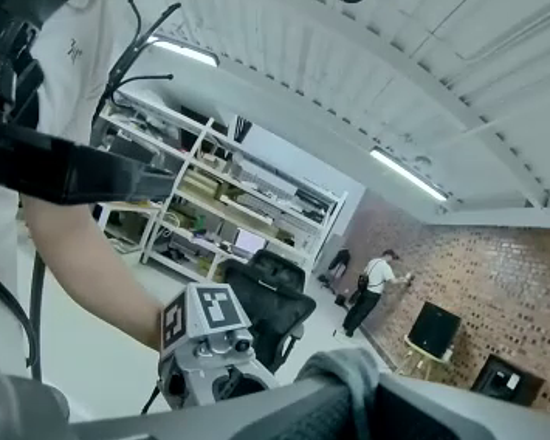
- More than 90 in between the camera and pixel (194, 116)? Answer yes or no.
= Yes
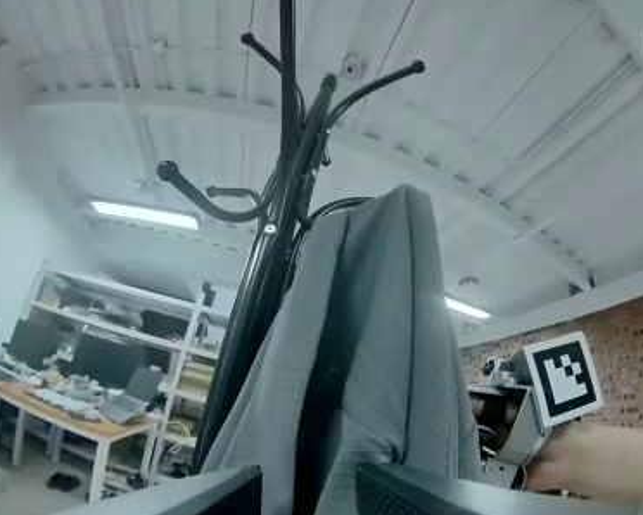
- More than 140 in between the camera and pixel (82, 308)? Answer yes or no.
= No
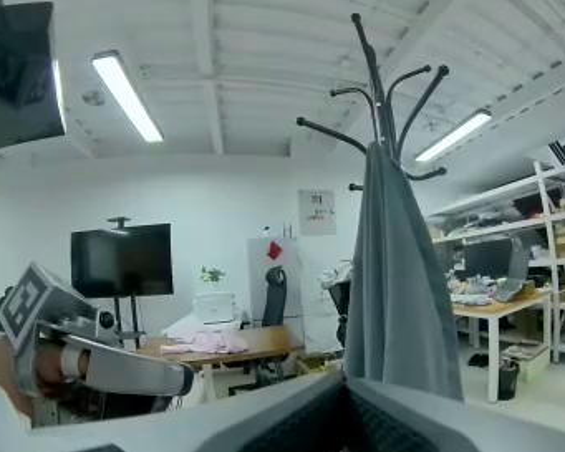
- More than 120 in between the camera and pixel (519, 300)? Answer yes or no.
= No
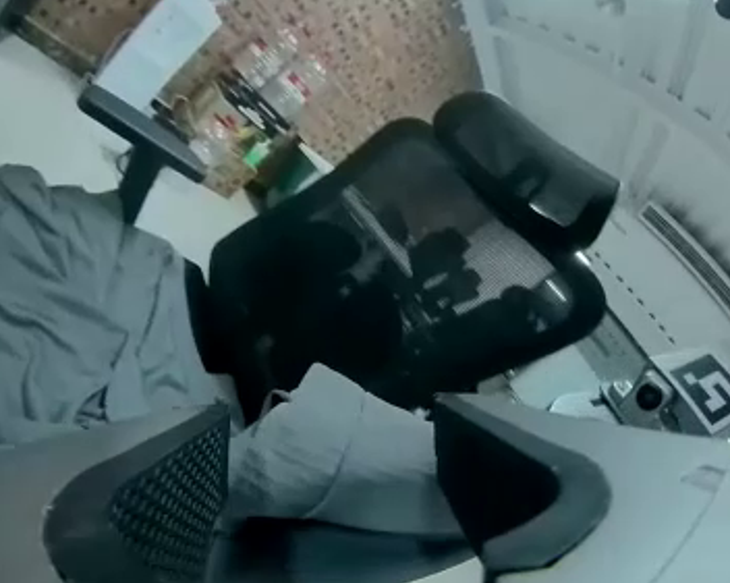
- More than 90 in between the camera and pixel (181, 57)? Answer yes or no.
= No
